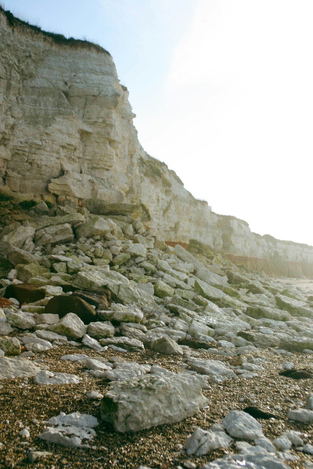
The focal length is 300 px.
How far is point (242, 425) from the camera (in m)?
2.264
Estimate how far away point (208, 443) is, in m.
1.993
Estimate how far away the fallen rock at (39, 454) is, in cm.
172.2
